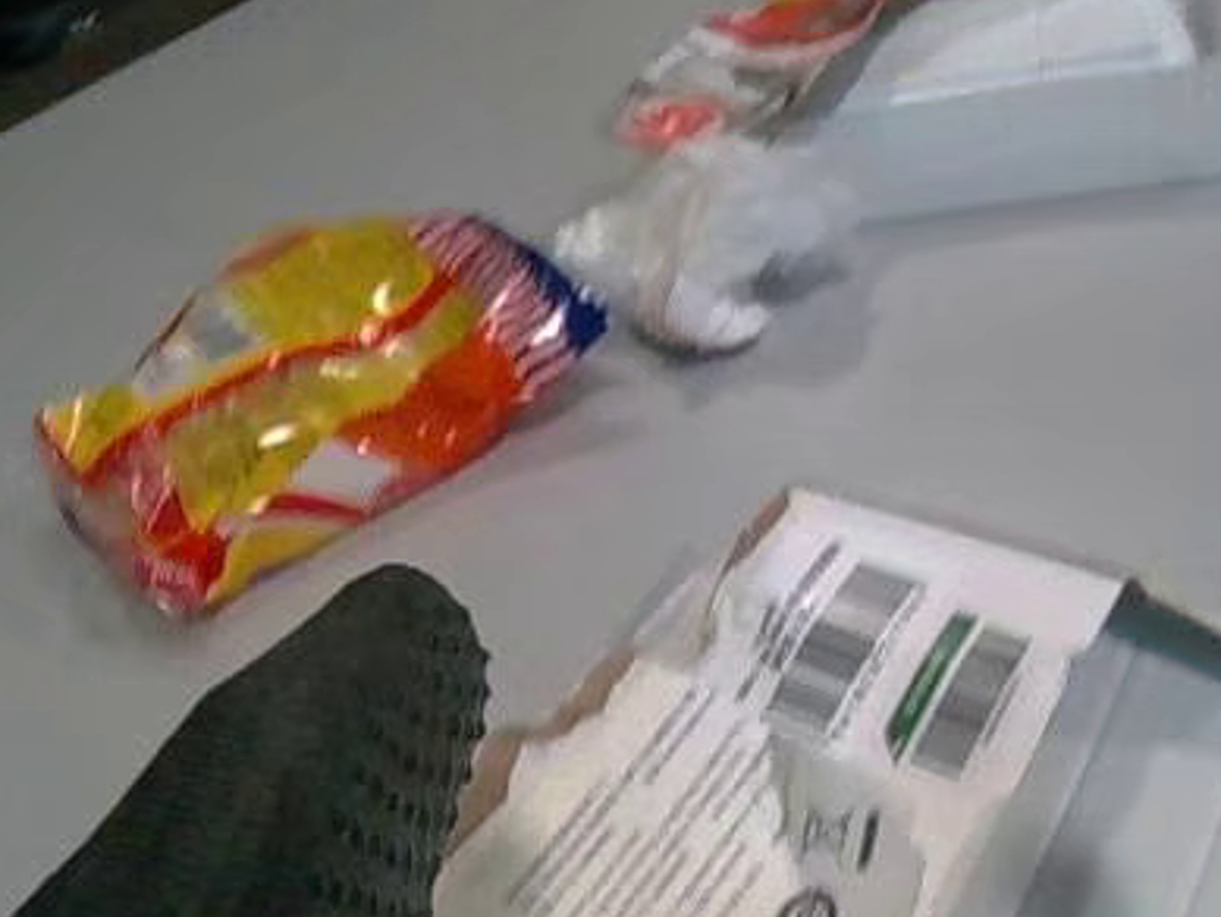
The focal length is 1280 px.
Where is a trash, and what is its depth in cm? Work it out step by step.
Position in the image: (359, 353)
Edge pixels: (73, 526), (530, 251)
Apparent size = √((530 − 73)² + (526 − 251)²) = 533 px
Physical size ≈ 12.2 cm
Distance from the camera = focal length × physical size ÷ apparent size = 1280 × 12.2 ÷ 533 = 29.3 cm
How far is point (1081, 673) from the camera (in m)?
0.20
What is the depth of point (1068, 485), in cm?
24.2
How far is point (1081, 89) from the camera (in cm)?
32.0
